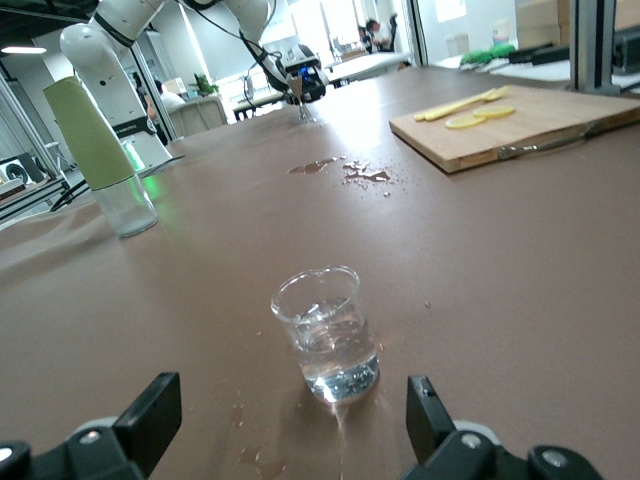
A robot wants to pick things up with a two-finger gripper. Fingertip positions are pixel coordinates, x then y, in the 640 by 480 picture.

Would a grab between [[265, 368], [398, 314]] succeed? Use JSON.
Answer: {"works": true}

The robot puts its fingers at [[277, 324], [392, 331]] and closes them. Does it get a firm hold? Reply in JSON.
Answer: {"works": true}

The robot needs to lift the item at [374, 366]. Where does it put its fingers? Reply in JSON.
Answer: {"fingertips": [[268, 353], [387, 311]]}

